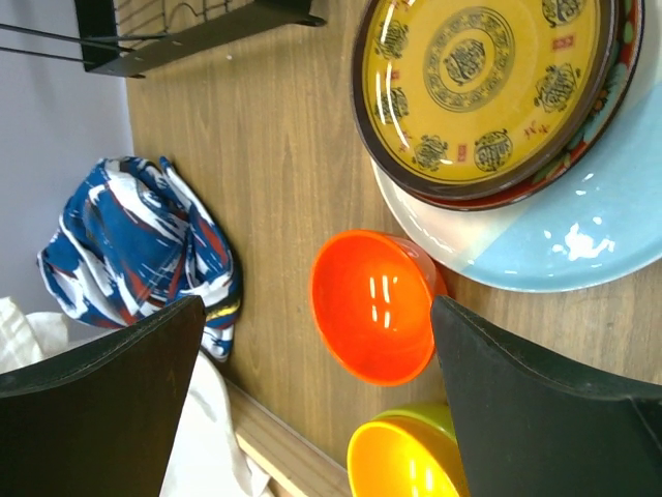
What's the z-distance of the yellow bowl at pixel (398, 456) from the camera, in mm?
Around 295 millimeters
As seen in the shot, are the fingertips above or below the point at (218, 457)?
Above
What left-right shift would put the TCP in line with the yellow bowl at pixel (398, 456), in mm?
54 millimeters right
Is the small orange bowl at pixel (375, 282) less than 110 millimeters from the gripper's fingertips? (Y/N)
N
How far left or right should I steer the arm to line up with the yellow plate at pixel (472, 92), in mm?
86 millimeters right
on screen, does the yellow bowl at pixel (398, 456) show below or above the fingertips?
Below
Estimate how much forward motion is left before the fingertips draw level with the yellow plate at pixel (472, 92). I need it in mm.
Around 137 millimeters
